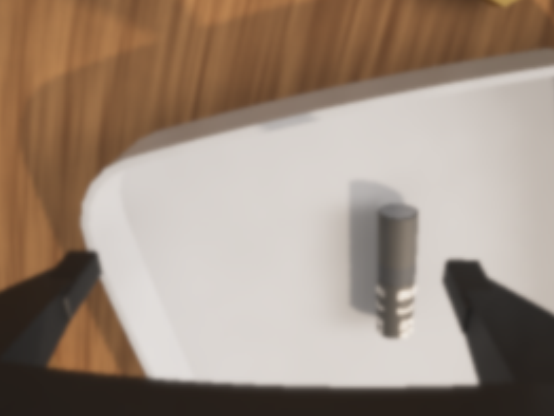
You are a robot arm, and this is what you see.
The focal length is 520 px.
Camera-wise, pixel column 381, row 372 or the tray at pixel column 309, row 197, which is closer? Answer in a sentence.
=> Between the tray at pixel column 309, row 197 and pixel column 381, row 372, the nearer to the camera turns out to be the tray at pixel column 309, row 197.
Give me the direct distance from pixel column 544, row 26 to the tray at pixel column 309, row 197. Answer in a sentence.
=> As the crow flies, pixel column 544, row 26 to the tray at pixel column 309, row 197 is 0.103 m.
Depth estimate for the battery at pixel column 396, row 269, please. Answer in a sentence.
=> The z-distance from the camera to the battery at pixel column 396, row 269 is 0.177 m.
